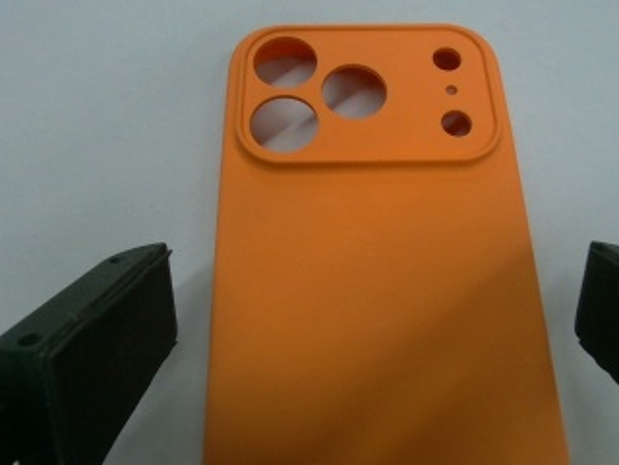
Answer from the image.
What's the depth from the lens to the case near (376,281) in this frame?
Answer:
Seen from the camera, the case near (376,281) lies at a depth of 0.096 m.
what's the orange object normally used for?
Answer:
it's used to cover and protect a phone.
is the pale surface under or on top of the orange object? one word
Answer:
under
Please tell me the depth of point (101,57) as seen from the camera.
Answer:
The camera is separated from point (101,57) by 0.133 m.
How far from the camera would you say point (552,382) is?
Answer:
Relative to the camera, point (552,382) sits at a depth of 0.082 m.
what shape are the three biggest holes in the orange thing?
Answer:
round, like circles
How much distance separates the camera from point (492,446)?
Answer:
Relative to the camera, point (492,446) sits at a depth of 0.077 m.
